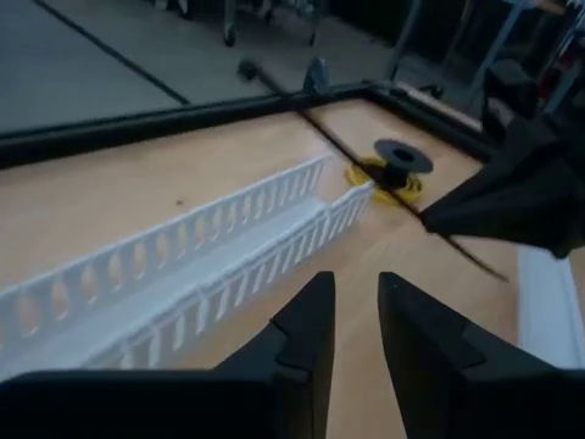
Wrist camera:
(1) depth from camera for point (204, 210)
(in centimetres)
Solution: 25.1 cm
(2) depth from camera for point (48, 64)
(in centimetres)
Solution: 207.4 cm
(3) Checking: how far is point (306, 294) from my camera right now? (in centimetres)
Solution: 9.0 cm
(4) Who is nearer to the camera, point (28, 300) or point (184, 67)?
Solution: point (28, 300)
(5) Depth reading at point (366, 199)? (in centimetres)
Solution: 32.1 cm
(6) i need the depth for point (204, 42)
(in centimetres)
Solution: 298.3 cm
